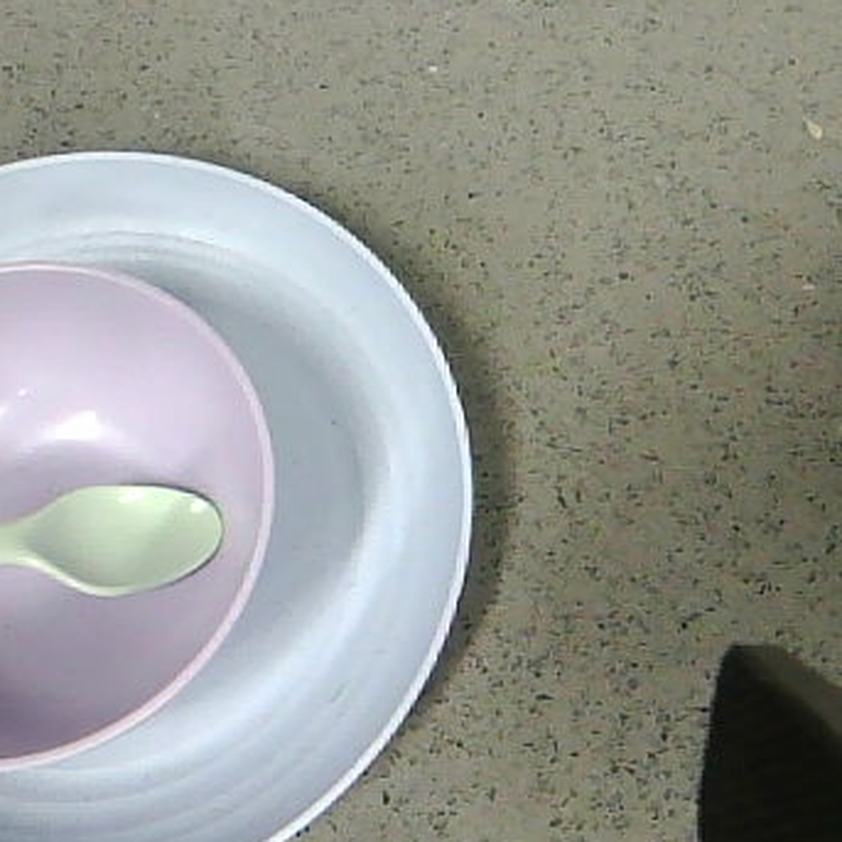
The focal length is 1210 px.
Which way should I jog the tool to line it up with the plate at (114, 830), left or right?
left

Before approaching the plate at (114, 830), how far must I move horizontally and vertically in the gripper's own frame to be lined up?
left 5.8 centimeters and down 13.7 centimeters

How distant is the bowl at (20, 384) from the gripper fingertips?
approx. 26.2 centimeters

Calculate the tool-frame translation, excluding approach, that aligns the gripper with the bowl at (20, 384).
left 9.5 centimeters and down 4.7 centimeters

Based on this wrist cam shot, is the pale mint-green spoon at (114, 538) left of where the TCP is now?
yes

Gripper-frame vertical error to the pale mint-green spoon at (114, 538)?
down 8.0 centimeters

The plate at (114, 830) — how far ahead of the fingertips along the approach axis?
approx. 15.1 centimeters

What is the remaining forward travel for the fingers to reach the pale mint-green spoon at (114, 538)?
approx. 20.4 centimeters

